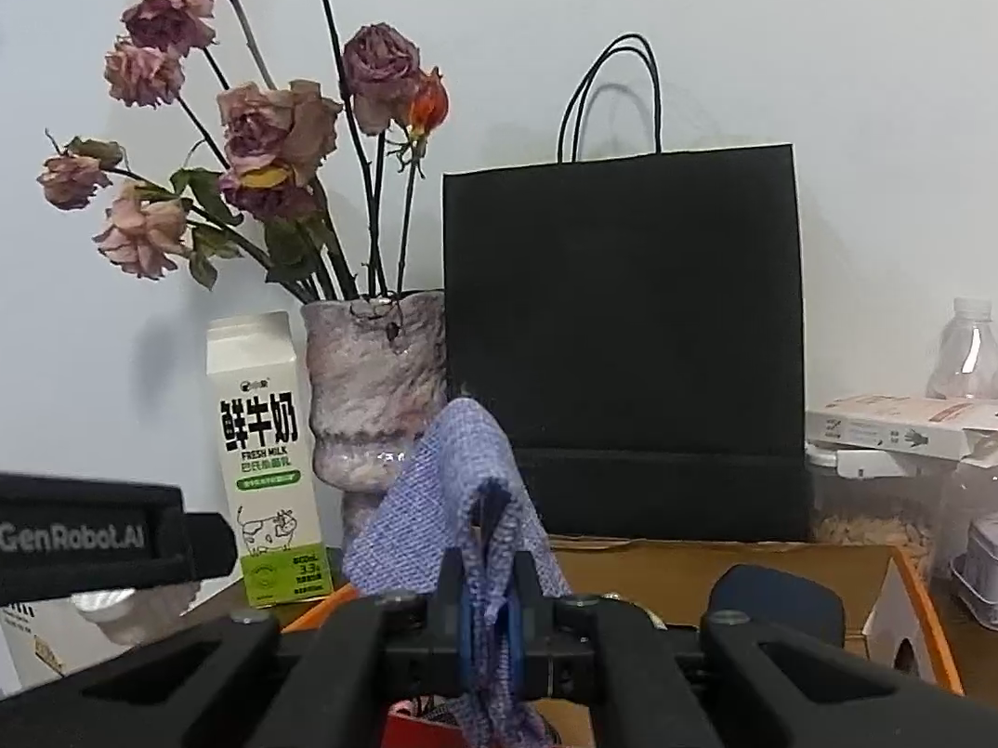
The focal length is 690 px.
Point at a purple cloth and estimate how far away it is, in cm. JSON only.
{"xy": [429, 511], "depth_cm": 16.9}
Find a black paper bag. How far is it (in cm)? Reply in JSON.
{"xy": [625, 306], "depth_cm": 45.0}
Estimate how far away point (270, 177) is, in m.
0.417
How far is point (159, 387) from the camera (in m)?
0.753
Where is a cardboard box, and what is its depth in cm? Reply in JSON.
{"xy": [966, 431], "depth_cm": 35.3}
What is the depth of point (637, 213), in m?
0.437
